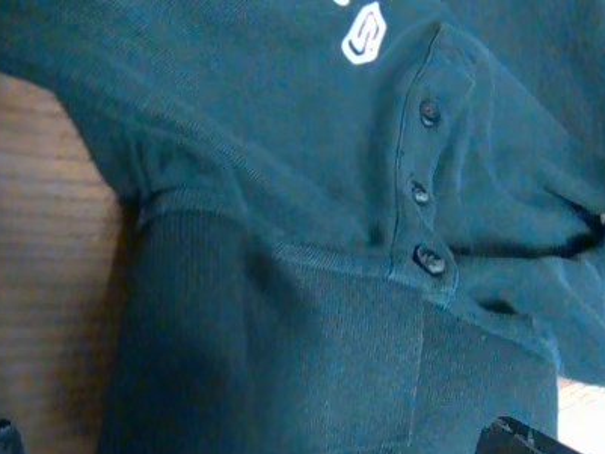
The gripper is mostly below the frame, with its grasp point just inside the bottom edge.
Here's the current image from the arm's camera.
(1) What's the fingertip-to-target distance if the target is the logo seen at column 359, row 58? No need to be exact.
Solution: 0.15 m.
(2) In a straight line, how far is the dark cloth seen at column 386, row 269 from the fingertips? No need to be exact.
Solution: 0.08 m.
